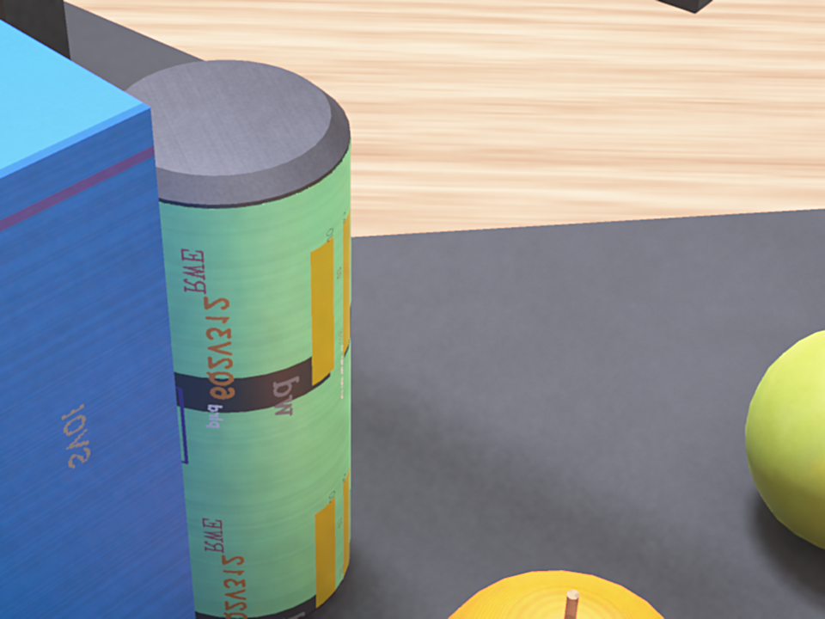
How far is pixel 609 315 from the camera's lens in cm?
49.5

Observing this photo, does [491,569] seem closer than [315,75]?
Yes

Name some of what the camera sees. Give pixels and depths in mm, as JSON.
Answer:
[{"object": "can", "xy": [258, 328], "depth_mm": 330}]

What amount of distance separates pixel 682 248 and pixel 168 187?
9.95 inches

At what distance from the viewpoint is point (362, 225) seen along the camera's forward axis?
0.53 m

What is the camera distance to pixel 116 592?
0.940ft

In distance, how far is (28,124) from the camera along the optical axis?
0.23m

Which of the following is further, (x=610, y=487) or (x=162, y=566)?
(x=610, y=487)

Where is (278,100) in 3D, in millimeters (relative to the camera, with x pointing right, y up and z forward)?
(-28, 43, 333)

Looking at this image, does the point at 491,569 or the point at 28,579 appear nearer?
the point at 28,579

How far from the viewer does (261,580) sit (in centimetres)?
37.7

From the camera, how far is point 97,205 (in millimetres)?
239

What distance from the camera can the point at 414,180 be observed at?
552 millimetres

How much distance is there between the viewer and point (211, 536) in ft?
1.20

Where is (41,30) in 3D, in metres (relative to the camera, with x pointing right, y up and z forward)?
(-0.124, 0.093, 0.535)

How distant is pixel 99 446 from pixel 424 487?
18.0cm

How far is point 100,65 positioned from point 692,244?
0.738 ft
